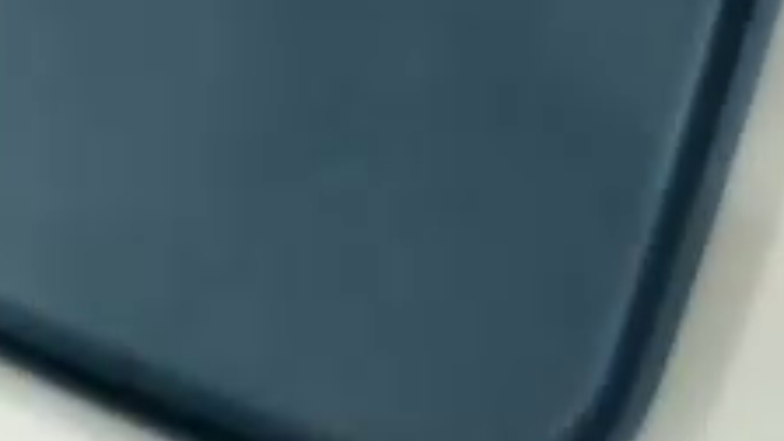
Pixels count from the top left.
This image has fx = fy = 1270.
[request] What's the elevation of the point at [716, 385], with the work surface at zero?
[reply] 0.0 cm
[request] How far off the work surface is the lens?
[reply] 27.9 cm
